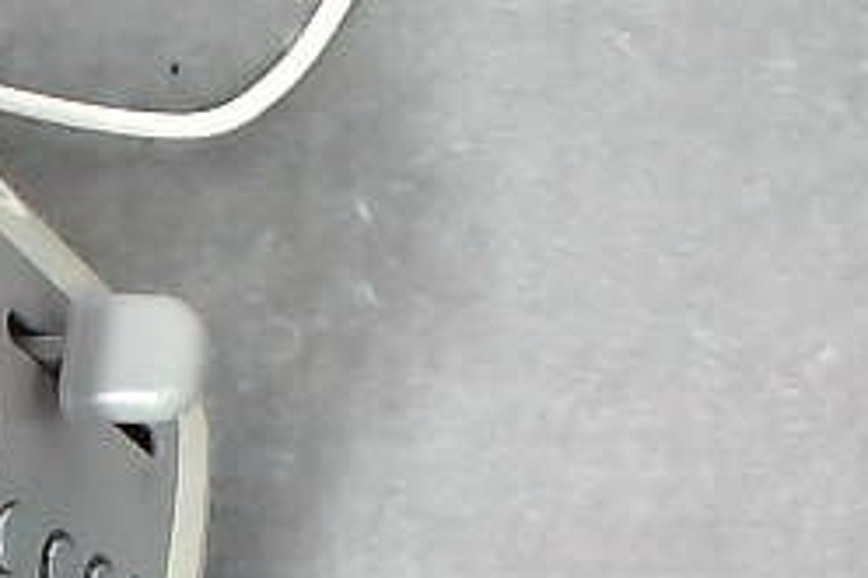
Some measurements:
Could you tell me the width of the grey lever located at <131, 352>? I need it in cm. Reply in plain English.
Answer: Roughly 3.6 cm.
